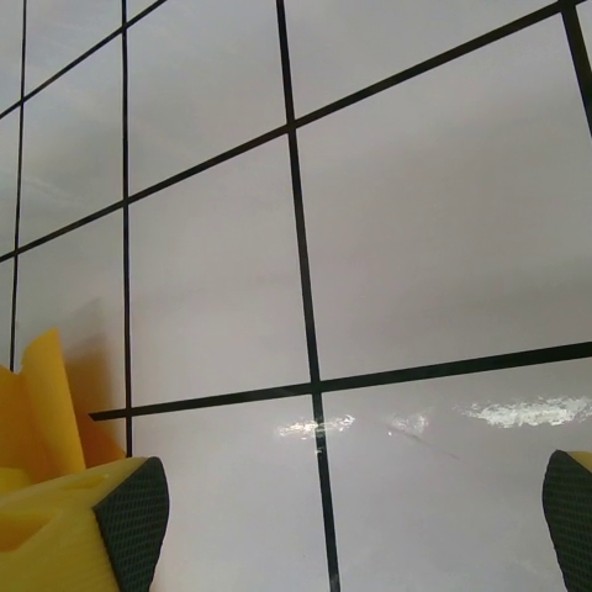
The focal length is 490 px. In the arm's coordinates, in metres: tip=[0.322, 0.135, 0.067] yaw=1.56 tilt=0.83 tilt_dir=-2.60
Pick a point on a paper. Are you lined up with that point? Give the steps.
Paper: at (31, 408)
Spot straight below the gripper: (454, 454)
Error right in the image: about -0.204 m
Error up in the image: about 0.016 m
Image right, in the arm's axes = (cos(yaw), sin(yaw)) = (cos(1.56), sin(1.56)) = (0.011, 1.000)
Image up, in the arm's axes = (-sin(yaw), cos(yaw)) = (-1.000, 0.011)
Move = error right * image right + error up * image up = -0.204 * (0.011, 1.000) + 0.016 * (-1.000, 0.011) = (-0.018, -0.204) m
Goal = tip + move = (0.322, 0.135) + (-0.018, -0.204) = (0.304, -0.069) m
Length of the move = sqrt((-0.018)^2 + (-0.204)^2) = 0.205 m
Lined up (within 0.02 m)? 0.205 >= 0.02, so no
